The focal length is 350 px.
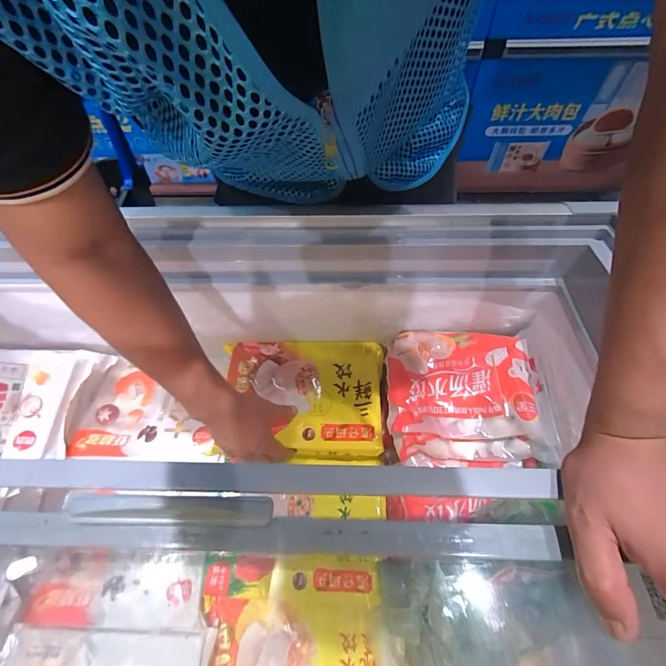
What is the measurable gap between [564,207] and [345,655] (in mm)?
684

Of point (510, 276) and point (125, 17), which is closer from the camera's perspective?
point (125, 17)

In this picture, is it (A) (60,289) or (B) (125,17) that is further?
(A) (60,289)

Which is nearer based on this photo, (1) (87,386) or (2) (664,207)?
(2) (664,207)

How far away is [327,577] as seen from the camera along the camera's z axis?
50.7 cm

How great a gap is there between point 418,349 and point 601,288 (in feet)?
0.825

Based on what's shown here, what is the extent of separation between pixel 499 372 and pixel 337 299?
27.5 centimetres

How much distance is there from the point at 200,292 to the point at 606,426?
0.502 meters

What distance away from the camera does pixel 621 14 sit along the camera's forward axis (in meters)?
1.069

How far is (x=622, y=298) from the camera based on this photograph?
0.213 meters

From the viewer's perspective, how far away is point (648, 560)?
7.78 inches

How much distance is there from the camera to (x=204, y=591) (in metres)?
0.510

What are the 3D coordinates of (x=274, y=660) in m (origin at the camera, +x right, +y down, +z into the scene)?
(-0.083, 0.469, 0.494)

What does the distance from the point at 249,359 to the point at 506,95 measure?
1478mm

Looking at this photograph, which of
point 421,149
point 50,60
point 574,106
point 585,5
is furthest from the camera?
point 574,106

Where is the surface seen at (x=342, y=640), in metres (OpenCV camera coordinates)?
(0.014, 0.447, 0.501)

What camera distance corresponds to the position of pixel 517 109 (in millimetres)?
1338

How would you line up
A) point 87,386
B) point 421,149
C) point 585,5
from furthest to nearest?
point 585,5, point 87,386, point 421,149

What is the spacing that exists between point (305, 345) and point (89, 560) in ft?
1.551

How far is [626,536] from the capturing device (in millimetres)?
204

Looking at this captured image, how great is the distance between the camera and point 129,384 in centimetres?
66.5

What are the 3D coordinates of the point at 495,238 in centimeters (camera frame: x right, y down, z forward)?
(21.6, -12.5, 45.7)

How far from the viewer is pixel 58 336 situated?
652 mm
